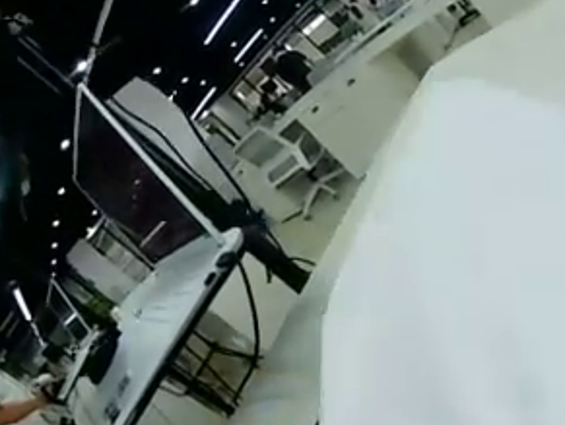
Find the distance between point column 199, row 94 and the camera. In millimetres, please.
Roughly 5557 mm.
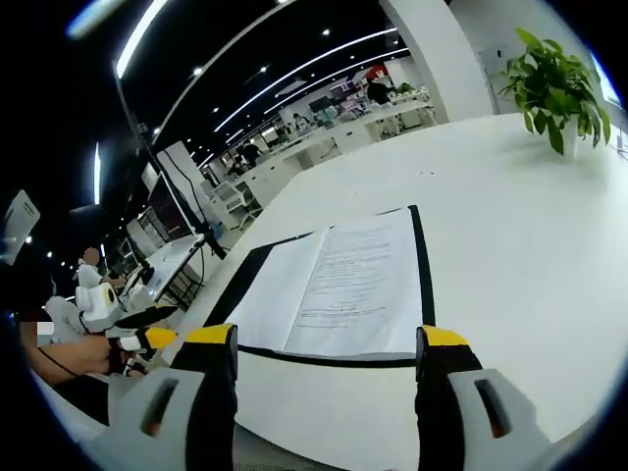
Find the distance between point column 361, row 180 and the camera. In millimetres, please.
Roughly 654 mm.
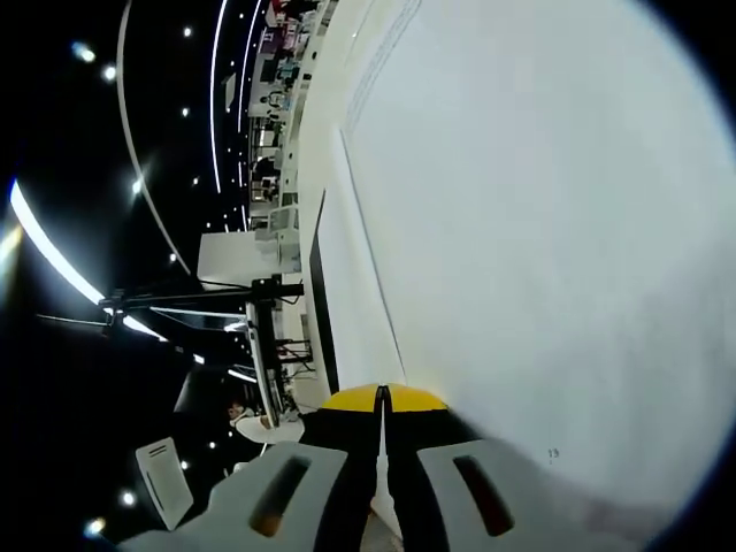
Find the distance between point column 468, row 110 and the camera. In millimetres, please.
Roughly 61 mm.
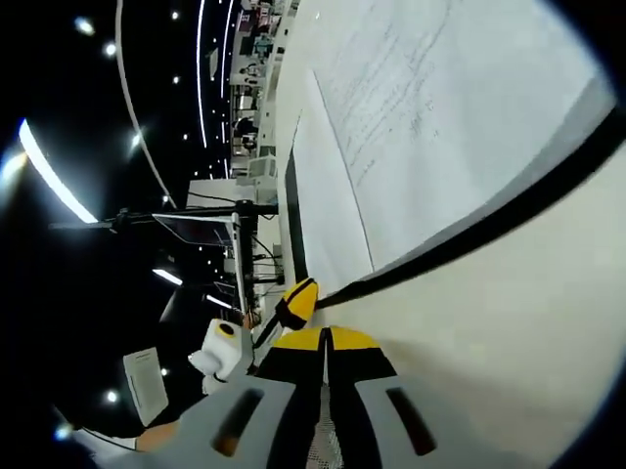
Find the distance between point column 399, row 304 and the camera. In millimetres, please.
Roughly 115 mm.
